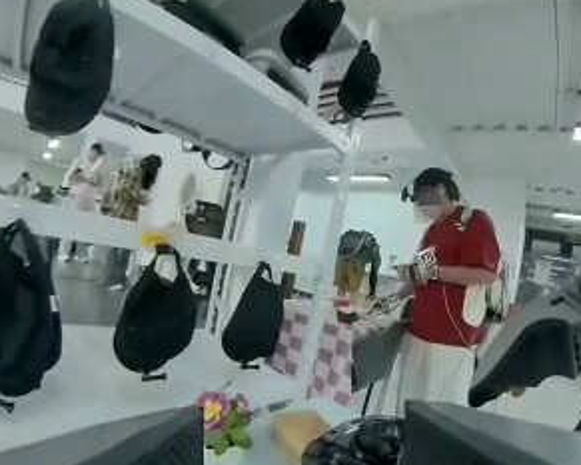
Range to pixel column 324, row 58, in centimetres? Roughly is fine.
121 centimetres
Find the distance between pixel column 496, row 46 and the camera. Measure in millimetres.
1878 millimetres
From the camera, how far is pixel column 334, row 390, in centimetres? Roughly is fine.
120 centimetres
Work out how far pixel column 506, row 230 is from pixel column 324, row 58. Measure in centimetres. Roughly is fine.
383 centimetres
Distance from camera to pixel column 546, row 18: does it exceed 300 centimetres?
no
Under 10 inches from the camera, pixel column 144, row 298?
no
